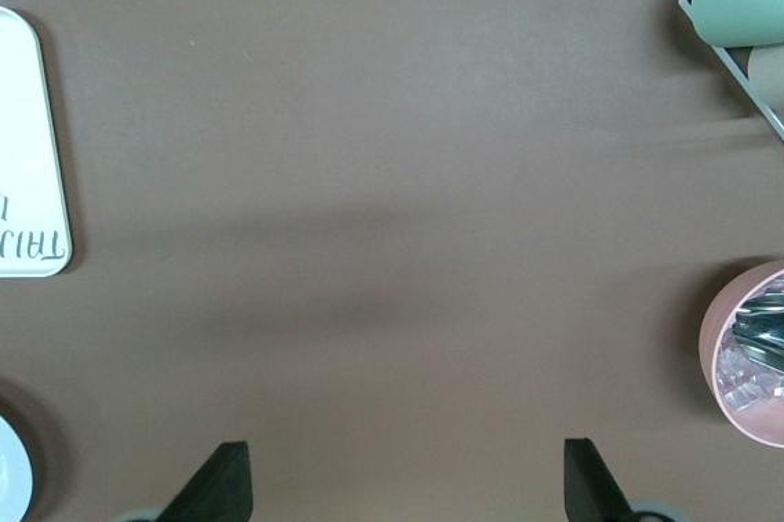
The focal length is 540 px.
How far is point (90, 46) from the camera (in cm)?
51.8
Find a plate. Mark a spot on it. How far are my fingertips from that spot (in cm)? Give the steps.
Where the fingertips would meet: at (409, 448), depth ≈ 16.4 cm
Plate: at (35, 234), depth ≈ 55.5 cm
Forward = object depth − fingertip depth = 55.5 − 16.4 = 39.1 cm
Right of the fingertips ≈ -41.9 cm
Down from the fingertips ≈ -8.0 cm
Distance = √(forward² + right² + down²) = √(39.1² + (-41.9)² + (-8.0)²) = 57.9 cm
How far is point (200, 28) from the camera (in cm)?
51.6
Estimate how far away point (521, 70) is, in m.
0.53
